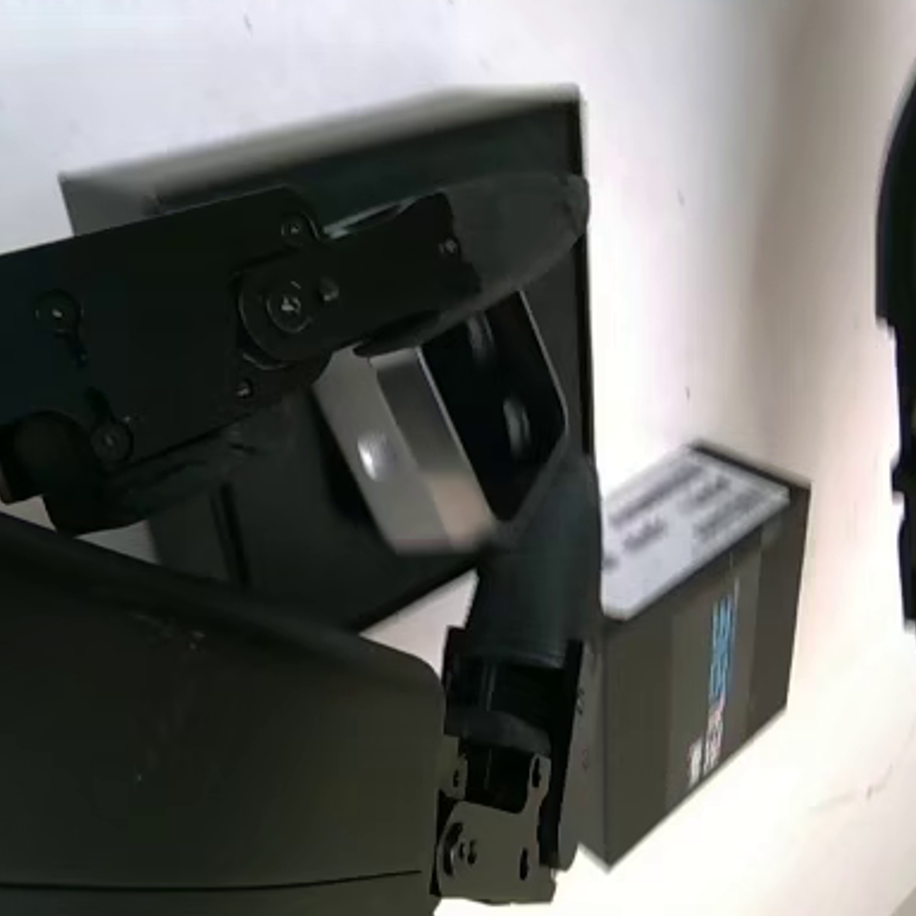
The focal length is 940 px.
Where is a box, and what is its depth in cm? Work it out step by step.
Pixel: (704, 533)
Endpoints: (681, 803), (711, 449)
Span in the image = √((711 − 681)² + (803 − 449)²) = 355 px
Actual span ≈ 9.5 cm
Distance from the camera = focal length × actual span / span in the image = 940 × 9.5 / 355 = 25.2 cm
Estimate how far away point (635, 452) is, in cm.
25.2
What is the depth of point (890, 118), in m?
0.281
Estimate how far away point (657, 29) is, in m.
0.214
